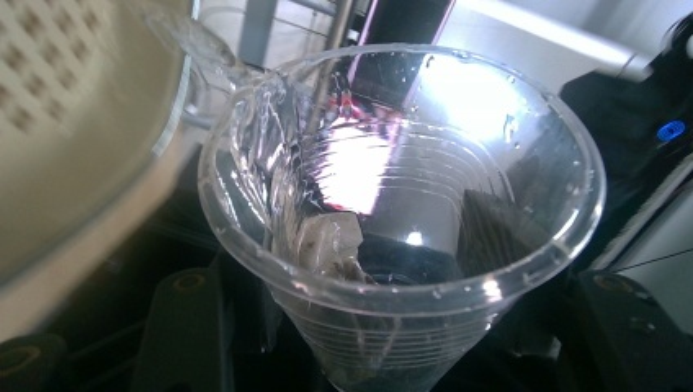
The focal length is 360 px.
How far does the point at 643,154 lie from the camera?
1662 mm

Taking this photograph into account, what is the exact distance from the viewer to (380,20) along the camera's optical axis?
1.772 m

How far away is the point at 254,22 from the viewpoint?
1.670 metres

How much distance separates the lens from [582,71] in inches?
76.84

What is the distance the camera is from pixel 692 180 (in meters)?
1.712

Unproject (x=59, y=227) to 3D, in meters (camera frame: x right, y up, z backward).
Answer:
(-0.089, -0.010, -0.109)

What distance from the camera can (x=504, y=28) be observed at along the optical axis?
1.980m

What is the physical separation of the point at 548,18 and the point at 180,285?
2.414m

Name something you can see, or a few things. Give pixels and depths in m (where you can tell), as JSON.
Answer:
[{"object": "strainer", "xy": [66, 123], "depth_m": 0.126}, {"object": "cup", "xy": [425, 188]}]

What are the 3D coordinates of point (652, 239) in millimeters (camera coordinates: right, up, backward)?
(1600, -221, -1828)

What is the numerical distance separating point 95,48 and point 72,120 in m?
0.028

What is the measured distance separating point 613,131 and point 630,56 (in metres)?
0.593

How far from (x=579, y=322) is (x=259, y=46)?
1878mm

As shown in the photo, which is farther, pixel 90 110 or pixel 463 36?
pixel 463 36

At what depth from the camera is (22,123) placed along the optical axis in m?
0.111

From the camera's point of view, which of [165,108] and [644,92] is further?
[644,92]

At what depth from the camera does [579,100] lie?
1.707 meters

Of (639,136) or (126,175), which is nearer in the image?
(126,175)
